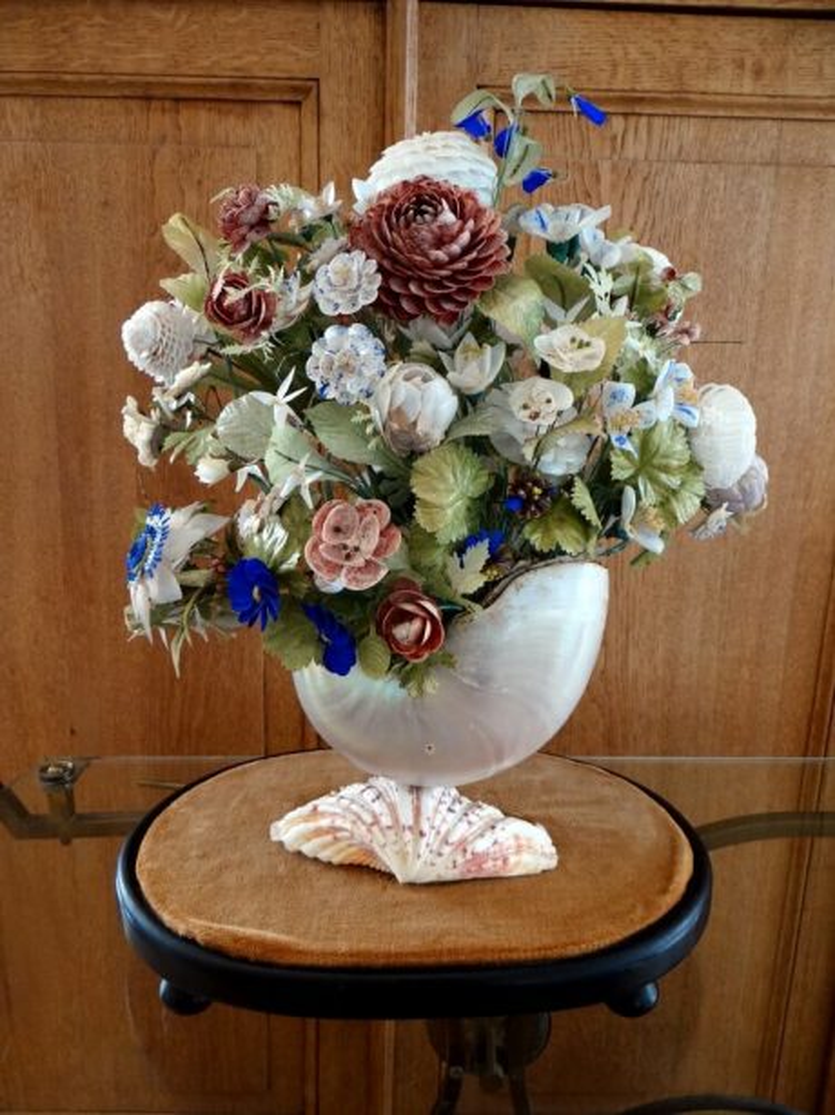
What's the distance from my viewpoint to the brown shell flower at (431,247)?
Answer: Maybe 558 mm.
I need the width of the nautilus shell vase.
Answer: I'd put it at 153 mm.
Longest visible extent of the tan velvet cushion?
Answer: Best guess, 277 mm.
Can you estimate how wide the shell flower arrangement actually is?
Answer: Best guess: 294 mm.
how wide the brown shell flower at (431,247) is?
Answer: The brown shell flower at (431,247): about 63 mm.
